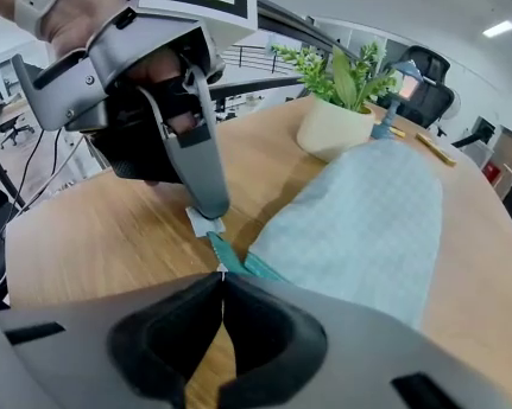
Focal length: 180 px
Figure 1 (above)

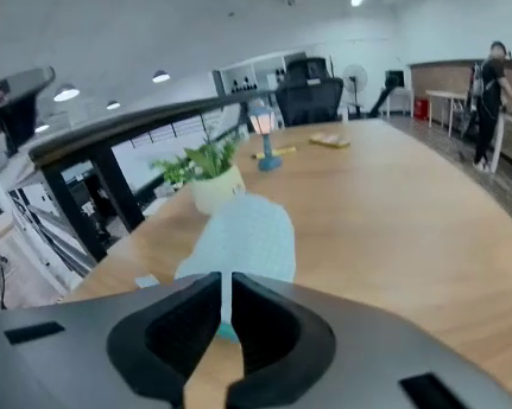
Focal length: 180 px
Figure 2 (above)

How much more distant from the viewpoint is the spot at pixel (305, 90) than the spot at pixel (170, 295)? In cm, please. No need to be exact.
100
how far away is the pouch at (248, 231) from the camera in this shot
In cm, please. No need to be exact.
25
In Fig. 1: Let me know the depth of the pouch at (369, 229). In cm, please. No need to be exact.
13
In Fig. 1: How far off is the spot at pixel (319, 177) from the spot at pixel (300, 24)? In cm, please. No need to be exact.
64
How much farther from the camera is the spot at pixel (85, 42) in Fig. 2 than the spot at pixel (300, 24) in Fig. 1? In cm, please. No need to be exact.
123
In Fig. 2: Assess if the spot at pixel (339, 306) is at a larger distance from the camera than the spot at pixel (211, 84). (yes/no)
No
